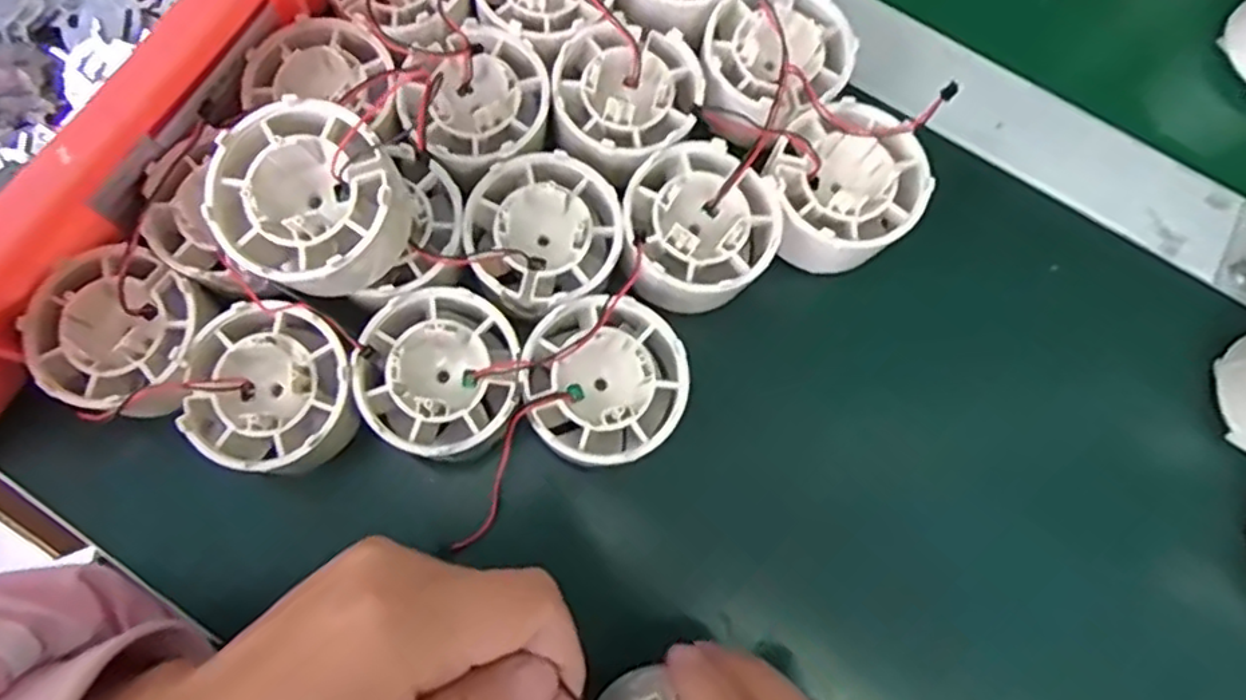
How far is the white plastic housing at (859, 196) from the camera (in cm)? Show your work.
Endpoints: (843, 97), (842, 273)
Real size: about 6.1 cm
Size in the image = sqrt((843 - 842)^2 + (273 - 97)^2) = 176 px
Focal length: about 780 px
Distance from the camera = focal length * real size / size in the image = 780 * 6.1 / 176 = 27.0 cm
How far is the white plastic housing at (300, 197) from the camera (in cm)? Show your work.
Endpoints: (202, 205), (415, 205)
Real size: about 6.4 cm
Size in the image = 415 - 202 = 213 px
Distance from the camera = focal length * real size / size in the image = 780 * 6.4 / 213 = 23.4 cm
